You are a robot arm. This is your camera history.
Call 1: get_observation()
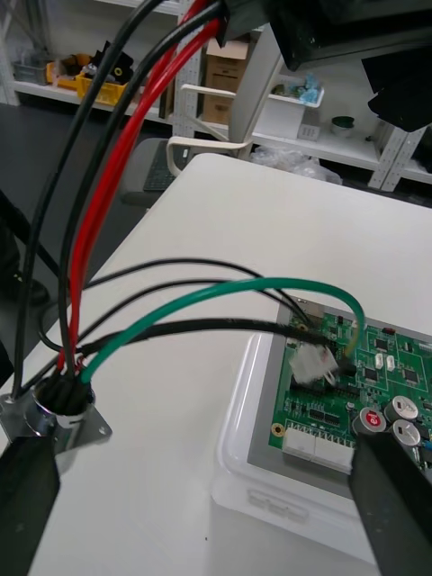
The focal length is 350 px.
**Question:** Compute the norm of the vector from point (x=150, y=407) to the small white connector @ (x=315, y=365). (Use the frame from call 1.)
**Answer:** Straight line: 20.1 centimetres.

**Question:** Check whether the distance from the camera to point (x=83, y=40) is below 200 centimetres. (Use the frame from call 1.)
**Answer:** No

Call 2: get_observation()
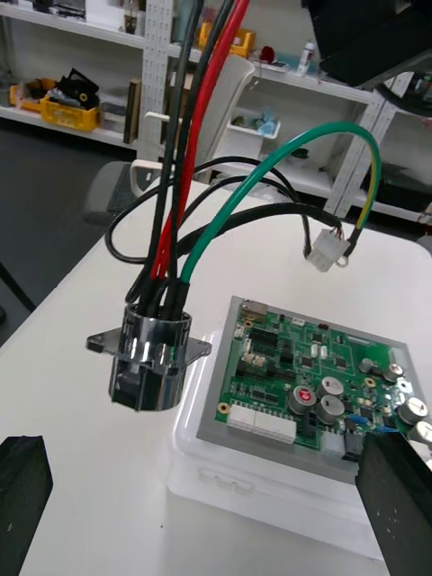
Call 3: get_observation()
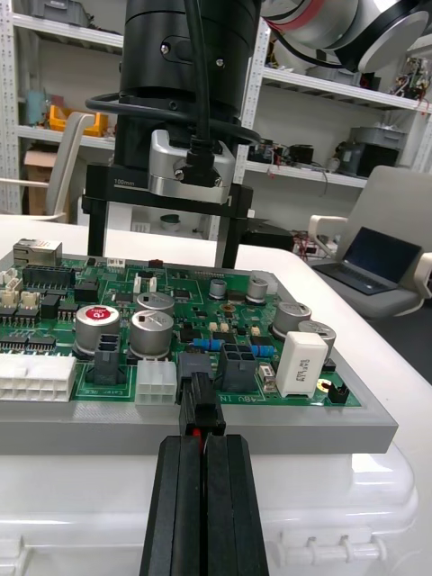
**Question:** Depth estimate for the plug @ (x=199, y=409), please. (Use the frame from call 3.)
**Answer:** The depth is 11.4 centimetres.

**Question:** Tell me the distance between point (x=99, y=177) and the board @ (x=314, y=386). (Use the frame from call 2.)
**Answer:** Around 134.7 centimetres.

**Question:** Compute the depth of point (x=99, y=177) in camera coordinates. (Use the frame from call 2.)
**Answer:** Point (x=99, y=177) sits about 142.1 centimetres away.

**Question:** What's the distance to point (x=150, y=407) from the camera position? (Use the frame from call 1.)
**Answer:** 39.3 centimetres or so.

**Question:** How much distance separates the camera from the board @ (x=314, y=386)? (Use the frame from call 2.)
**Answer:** That's 30.9 centimetres.

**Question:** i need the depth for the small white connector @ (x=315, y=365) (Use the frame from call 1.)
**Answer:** I'd say 28.2 centimetres.

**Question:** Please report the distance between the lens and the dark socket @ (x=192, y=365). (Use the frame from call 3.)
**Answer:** It's about 13.4 centimetres away.

